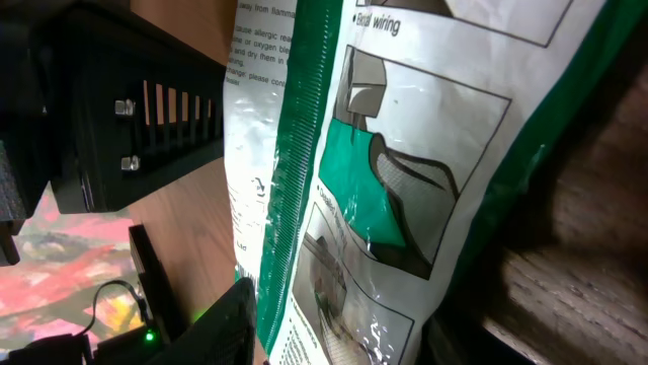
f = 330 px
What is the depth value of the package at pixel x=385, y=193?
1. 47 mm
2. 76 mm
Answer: 2.
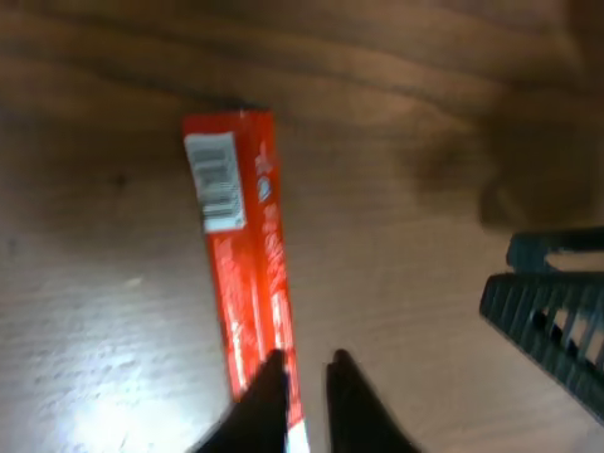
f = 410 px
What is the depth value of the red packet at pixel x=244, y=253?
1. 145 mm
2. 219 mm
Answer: 1.
